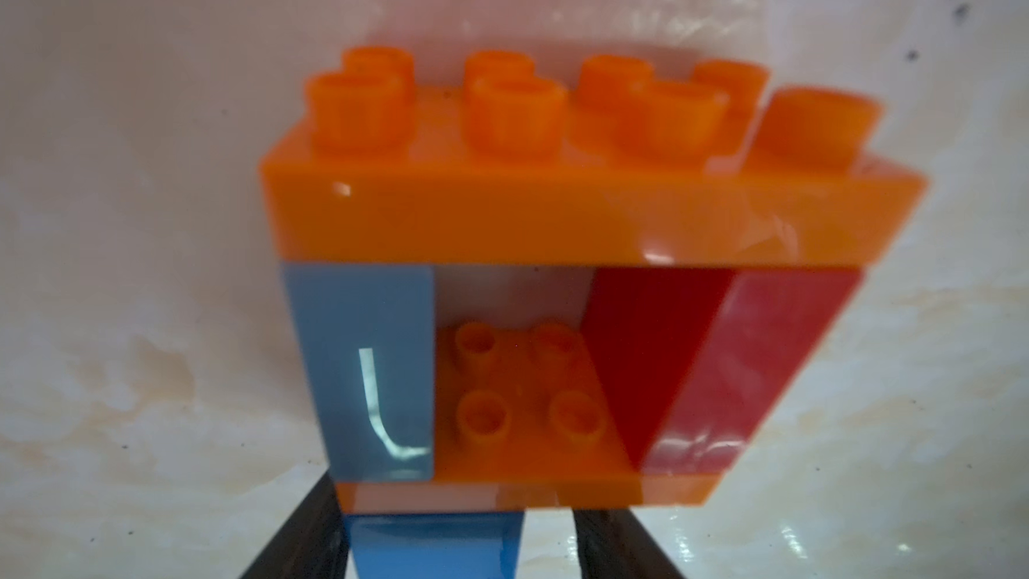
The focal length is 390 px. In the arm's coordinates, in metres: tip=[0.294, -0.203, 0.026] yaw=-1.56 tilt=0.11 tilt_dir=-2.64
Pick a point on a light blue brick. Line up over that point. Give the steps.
Light blue brick: pixel (430, 561)
Spot straight below the gripper: (463, 476)
Error right in the image ≈ -0.008 m
Error up in the image ≈ -0.005 m
Image right, in the arm's axes = (cos(yaw), sin(yaw)) = (cos(-1.56), sin(-1.56)) = (0.011, -1.000)
Image up, in the arm's axes = (-sin(yaw), cos(yaw)) = (1.000, 0.011)
Move = error right × image right + error up × image up = -0.008 × (0.011, -1.000) + (-0.005) × (1.000, 0.011) = (-0.005, 0.008) m
Target = tip + move = (0.294, -0.203) + (-0.005, 0.008) = (0.289, -0.195) m
Distance to move = √((-0.005)² + 0.008²) = 0.009 m
Lined up already (within 0.02 m)? 0.009 < 0.02, so yes
